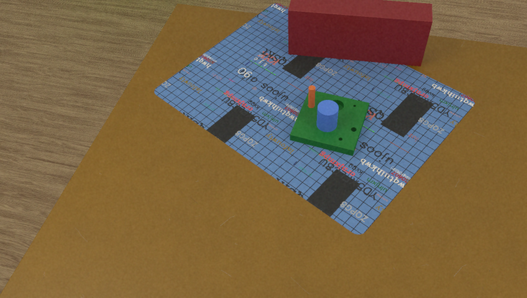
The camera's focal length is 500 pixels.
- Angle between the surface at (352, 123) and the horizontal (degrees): 0 deg
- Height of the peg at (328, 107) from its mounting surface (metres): 0.036 m
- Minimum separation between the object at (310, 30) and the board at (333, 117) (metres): 0.089 m
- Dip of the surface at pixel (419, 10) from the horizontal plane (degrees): 0 deg
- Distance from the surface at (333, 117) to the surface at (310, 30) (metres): 0.178 m
